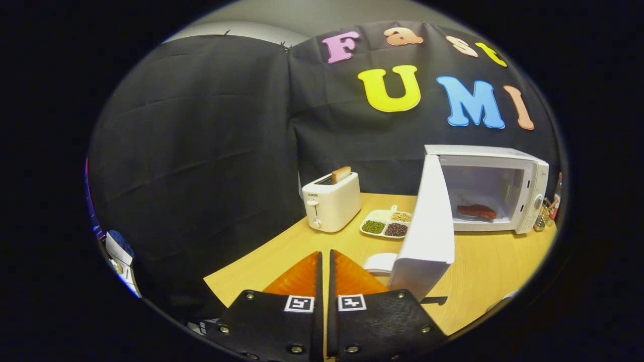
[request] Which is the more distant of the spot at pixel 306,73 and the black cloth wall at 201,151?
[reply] The spot at pixel 306,73
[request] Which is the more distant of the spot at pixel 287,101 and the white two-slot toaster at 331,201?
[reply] The spot at pixel 287,101
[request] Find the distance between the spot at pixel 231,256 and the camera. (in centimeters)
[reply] 63.4 cm
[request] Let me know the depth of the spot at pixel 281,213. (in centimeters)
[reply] 87.1 cm
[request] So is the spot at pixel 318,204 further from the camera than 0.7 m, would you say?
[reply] Nope
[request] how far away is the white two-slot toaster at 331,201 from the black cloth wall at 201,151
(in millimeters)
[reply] 567 mm
